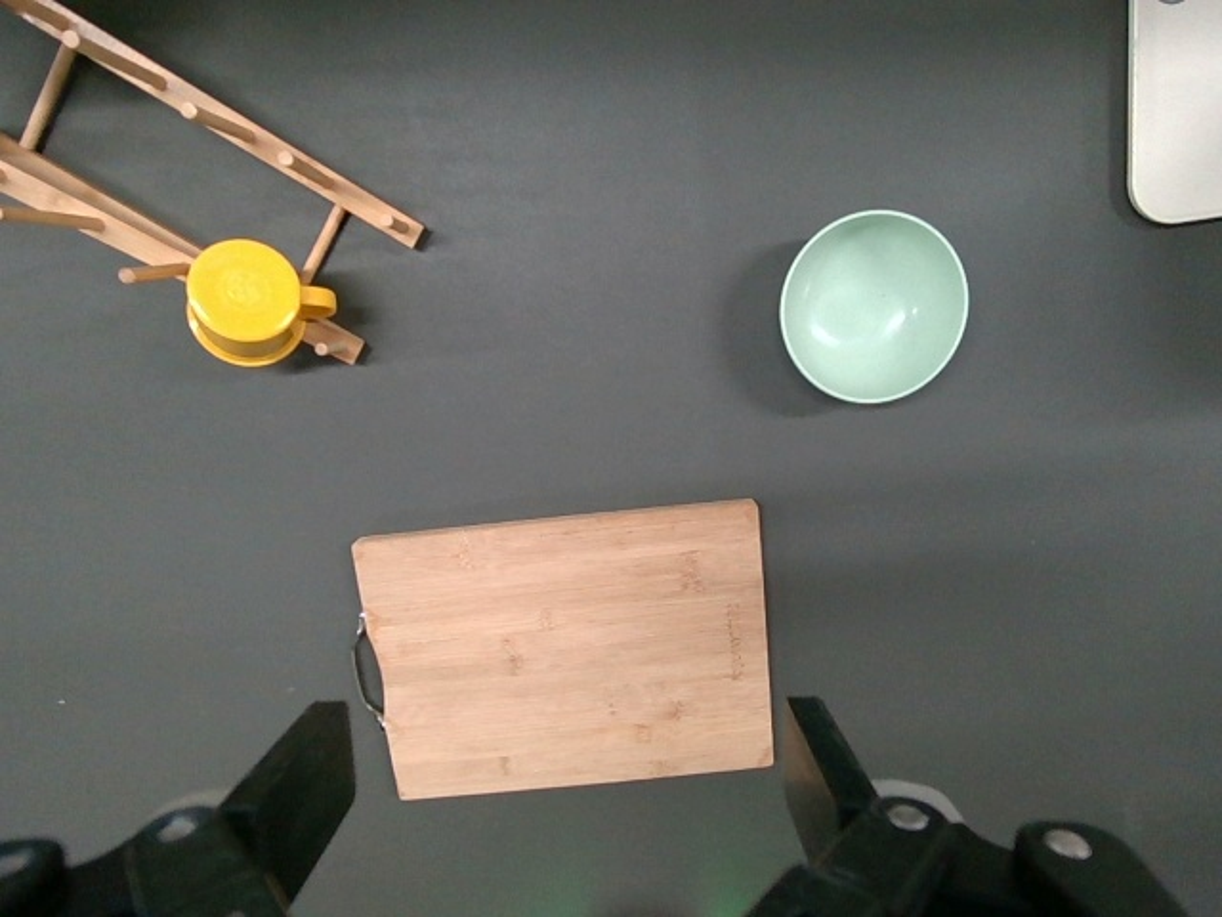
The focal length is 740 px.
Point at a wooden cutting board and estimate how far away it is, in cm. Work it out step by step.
Location: (569, 650)
Edge pixels: (380, 669), (764, 632)
Size in pixels = sqrt((764 - 380)^2 + (669 - 632)^2) = 386 px
Real size ≈ 32.4 cm
Distance = focal length * real size / size in pixels = 740 * 32.4 / 386 = 62.1 cm
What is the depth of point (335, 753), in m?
0.143
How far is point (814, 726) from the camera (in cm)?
13.4
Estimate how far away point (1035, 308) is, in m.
0.579
